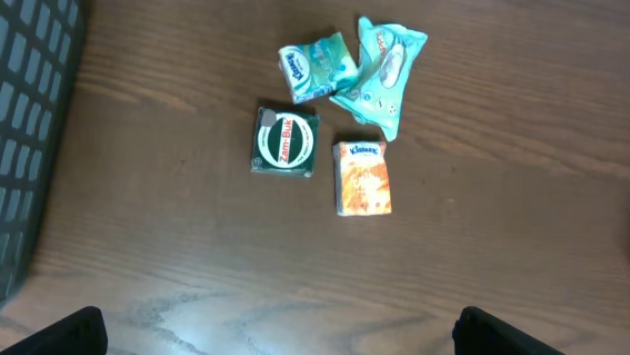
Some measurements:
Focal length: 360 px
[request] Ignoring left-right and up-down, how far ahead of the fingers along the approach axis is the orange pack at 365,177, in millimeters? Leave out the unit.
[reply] 260
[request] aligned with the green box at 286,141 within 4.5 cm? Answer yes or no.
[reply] Yes
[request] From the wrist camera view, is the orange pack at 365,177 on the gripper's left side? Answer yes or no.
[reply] No
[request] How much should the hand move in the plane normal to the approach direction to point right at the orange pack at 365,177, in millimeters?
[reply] right: 86, down: 64
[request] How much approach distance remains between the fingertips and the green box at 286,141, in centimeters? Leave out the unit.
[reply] 28.0
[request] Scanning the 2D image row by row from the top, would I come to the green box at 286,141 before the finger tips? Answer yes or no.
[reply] Yes
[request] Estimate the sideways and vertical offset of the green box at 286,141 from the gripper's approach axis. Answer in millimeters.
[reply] right: 8, down: 34
